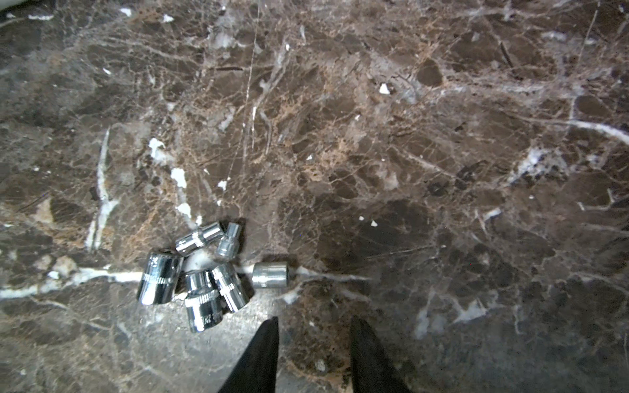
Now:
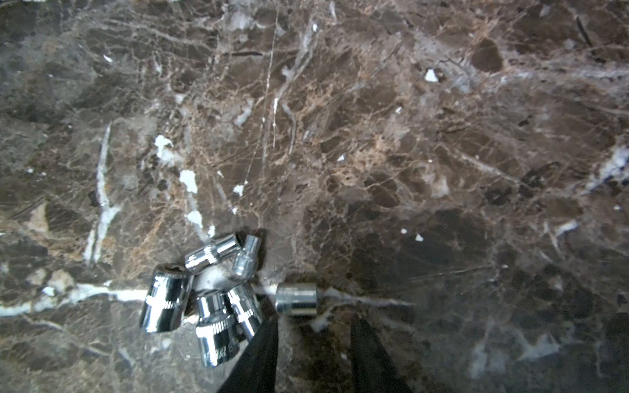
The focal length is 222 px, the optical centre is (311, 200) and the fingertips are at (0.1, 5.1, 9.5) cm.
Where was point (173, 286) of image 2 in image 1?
[166, 265]
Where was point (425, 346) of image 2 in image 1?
[378, 313]
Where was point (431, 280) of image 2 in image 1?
[383, 258]
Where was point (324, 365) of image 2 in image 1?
[295, 332]
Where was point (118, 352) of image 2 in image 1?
[116, 326]
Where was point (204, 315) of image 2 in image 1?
[192, 289]
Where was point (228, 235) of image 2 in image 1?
[213, 223]
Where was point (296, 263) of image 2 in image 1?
[271, 247]
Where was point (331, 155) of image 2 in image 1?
[301, 155]
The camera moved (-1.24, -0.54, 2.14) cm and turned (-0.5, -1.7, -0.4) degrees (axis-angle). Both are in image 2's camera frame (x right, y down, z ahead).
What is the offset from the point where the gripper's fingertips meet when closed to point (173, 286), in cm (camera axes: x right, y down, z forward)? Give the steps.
In image 1: (166, 265)
Lens distortion: small
Without the rotation = (166, 265) rotated by (0.5, 1.7, 0.4) degrees = (175, 261)
Shift in y = 261 − 286 = -25 px
Pixels from centre = 261 − 200 = 61 px
Depth = (focal length × move down − pixels from centre × move ahead) / shift = (222 × (-0.54) − 61 × 2.14) / (-25) = (-119.88 − 130.54) / (-25) = -250.42 / (-25) = 10.0 cm
Right of the camera ≈ -6.2 cm
Down from the camera ≈ 3.6 cm
From the fingertips = (right, down, depth) − fingertips = (-6.2, 3.6, 10.0) − (0.1, 5.1, 9.5) = (-6.3, -1.5, 0.5) cm
Between the fingers? no
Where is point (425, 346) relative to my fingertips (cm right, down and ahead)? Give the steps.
In image 1: (378, 313)
Lens distortion: small
Without the rotation = (378, 313) rotated by (0.5, 1.7, 0.4) degrees = (384, 312)
Shift in x = 384 − 425 = -41 px
Pixels from centre = 384 − 311 = 73 px
Depth = (focal length × move right − pixels from centre × move ahead) / shift = (222 × (-1.24) − 73 × 2.14) / (-41) = (-275.28 − 156.22) / (-41) = -431.5 / (-41) = 10.5 cm
Right of the camera ≈ 5.4 cm
Down from the camera ≈ 6.4 cm
From the fingertips = (right, down, depth) − fingertips = (5.4, 6.4, 10.5) − (0.1, 5.1, 9.5) = (5.3, 1.3, 1.0) cm
Between the fingers? no
